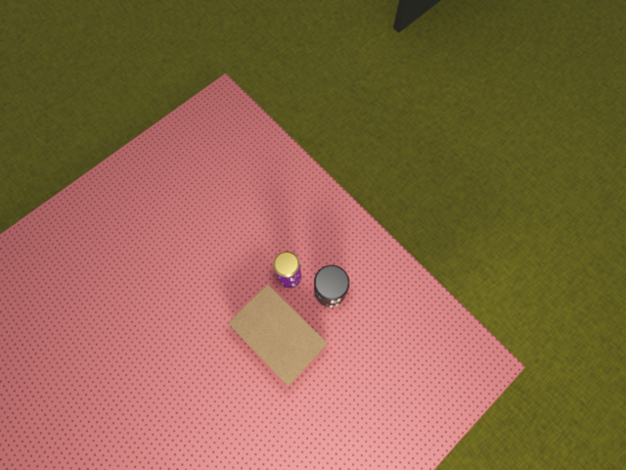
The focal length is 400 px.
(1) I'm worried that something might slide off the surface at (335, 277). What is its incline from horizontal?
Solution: 0°
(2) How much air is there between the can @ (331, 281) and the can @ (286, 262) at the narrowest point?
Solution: 3 centimetres
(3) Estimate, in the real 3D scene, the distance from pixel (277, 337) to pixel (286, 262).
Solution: 15 centimetres
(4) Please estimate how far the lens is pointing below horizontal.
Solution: 72°
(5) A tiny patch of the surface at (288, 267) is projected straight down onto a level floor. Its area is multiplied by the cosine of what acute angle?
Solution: 1°
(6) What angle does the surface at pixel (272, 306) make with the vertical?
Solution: 90°
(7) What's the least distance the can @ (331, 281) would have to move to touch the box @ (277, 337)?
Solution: 5 centimetres
